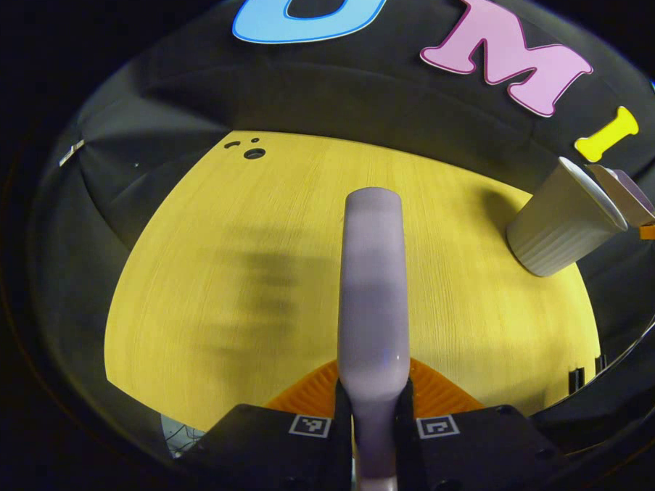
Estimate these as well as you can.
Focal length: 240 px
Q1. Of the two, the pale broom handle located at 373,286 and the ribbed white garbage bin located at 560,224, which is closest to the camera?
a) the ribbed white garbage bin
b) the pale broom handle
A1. b) the pale broom handle

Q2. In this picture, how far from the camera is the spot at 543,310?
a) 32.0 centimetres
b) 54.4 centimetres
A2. a) 32.0 centimetres

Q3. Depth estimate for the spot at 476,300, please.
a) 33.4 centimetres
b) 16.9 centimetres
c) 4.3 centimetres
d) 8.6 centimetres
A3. a) 33.4 centimetres

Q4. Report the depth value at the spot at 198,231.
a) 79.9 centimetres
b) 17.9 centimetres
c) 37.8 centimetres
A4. c) 37.8 centimetres

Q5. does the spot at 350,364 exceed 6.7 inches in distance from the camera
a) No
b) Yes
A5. a) No

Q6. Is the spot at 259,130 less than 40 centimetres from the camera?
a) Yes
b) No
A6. b) No

